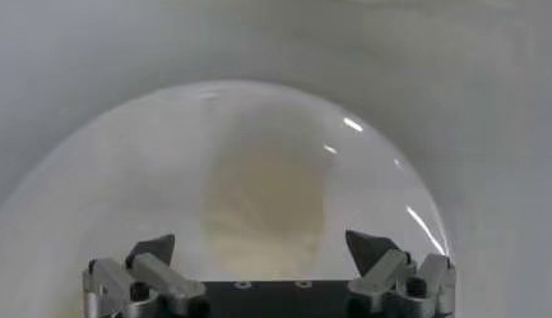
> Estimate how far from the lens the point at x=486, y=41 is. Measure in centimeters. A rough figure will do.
~33 cm
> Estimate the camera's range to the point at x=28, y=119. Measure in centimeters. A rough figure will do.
~24 cm
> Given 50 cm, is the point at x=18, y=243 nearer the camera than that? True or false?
true
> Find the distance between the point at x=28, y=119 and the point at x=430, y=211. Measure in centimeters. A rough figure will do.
~26 cm
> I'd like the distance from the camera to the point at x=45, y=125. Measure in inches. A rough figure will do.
~9 in
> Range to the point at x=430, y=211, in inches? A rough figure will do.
~11 in
